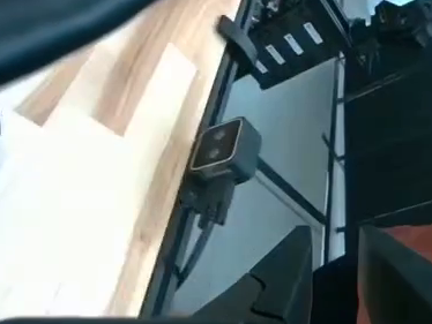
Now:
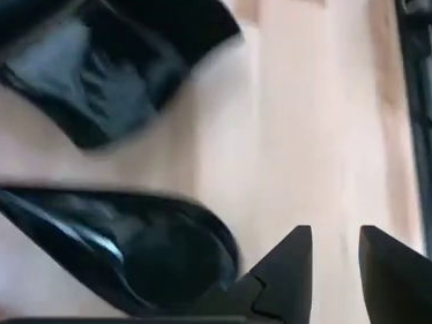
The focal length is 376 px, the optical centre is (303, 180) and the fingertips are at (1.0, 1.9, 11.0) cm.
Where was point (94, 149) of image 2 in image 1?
out of view
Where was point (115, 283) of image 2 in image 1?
out of view
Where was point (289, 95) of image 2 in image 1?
[38, 196]
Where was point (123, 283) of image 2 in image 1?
out of view
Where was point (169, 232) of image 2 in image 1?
out of view
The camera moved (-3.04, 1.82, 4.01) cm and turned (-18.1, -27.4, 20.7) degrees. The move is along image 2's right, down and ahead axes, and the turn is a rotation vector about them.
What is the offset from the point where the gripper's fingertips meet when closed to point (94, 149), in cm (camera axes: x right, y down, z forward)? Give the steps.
Match in image 1: out of view, so can't triangulate
Depth ≈ 15.5 cm
Right of the camera = (x - centre x) × depth / focal length = (94 - 303) × 15.5 / 376 = -8.6 cm
Down from the camera = (y - centre y) × depth / focal length = (149 - 180) × 15.5 / 376 = -1.3 cm
Offset = (right, down, depth) - fingertips = (-8.6, -1.3, 15.5) - (1.0, 1.9, 11.0) = (-9.6, -3.2, 4.5) cm
Is that point where the fingertips would close? no
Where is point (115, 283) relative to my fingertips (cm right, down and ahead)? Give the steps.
Match in image 1: out of view, so can't triangulate
Depth ≈ 13.7 cm
Right of the camera = (x - centre x) × depth / focal length = (115 - 303) × 13.7 / 376 = -6.8 cm
Down from the camera = (y - centre y) × depth / focal length = (283 - 180) × 13.7 / 376 = 3.8 cm
Offset = (right, down, depth) - fingertips = (-6.8, 3.8, 13.7) - (1.0, 1.9, 11.0) = (-7.8, 1.9, 2.7) cm
Is that point where the fingertips would close? no
